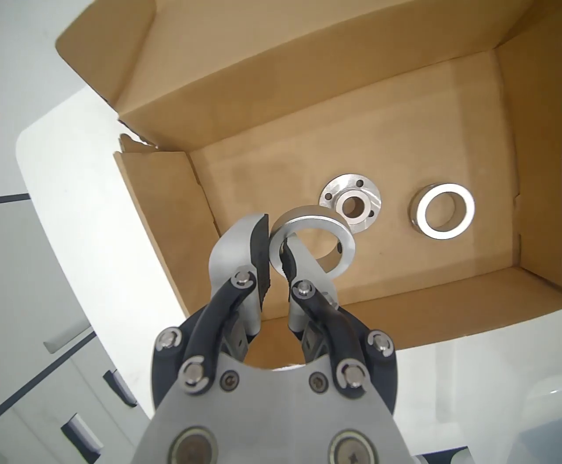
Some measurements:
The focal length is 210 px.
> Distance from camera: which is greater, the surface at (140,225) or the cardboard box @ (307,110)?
I'd go with the surface at (140,225).
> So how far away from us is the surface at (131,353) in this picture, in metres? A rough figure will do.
It's about 0.30 m away.
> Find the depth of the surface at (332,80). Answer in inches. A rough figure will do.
Roughly 6 in from the viewpoint.
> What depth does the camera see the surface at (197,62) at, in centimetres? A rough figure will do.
Depth: 14 cm.
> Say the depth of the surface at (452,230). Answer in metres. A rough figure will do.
It's roughly 0.18 m from the lens.
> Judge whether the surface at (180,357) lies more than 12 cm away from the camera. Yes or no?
no
